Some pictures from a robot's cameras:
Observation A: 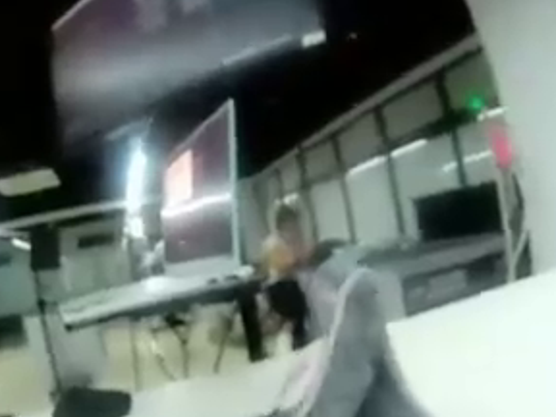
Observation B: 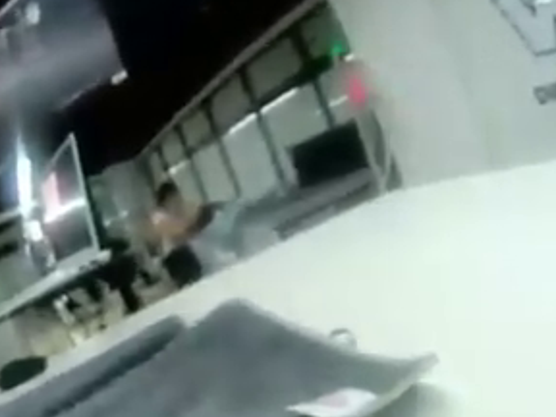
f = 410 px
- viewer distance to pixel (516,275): 311 mm
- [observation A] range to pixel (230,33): 578 mm
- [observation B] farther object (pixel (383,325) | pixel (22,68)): pixel (22,68)
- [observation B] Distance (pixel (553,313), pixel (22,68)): 937 mm
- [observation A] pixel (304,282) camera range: 2564 mm
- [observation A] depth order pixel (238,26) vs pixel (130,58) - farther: pixel (130,58)
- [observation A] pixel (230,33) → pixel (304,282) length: 2131 mm
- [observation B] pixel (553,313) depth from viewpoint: 227 mm
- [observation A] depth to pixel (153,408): 412 mm
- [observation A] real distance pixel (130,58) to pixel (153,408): 579 mm
